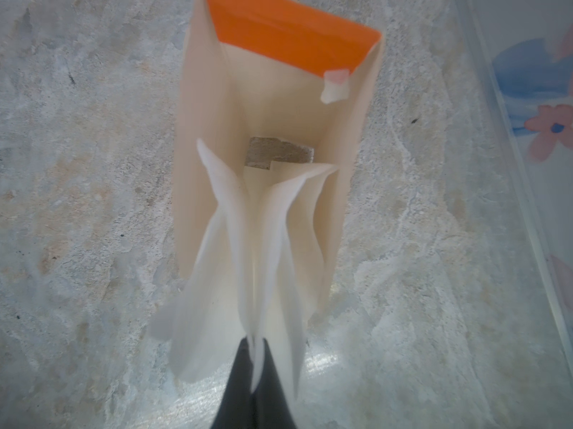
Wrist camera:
Input: Depth of the orange filter box seen at x=285, y=40 from the viewer?
Output: approximately 7 cm
Input: Is it the case that the point at x=277, y=20 lies farther from the camera than the point at x=107, y=128?
Output: nope
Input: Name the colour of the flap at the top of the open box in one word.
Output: Orange
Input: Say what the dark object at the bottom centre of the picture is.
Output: It is the tip of the gripper.
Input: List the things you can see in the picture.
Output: There is an open box, some thin white sheets, a dark gripper, a mottled grey surface and part of something with a flower pattern.
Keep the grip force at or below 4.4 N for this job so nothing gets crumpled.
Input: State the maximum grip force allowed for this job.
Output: The maximum grip force allowed is 4.4 N.
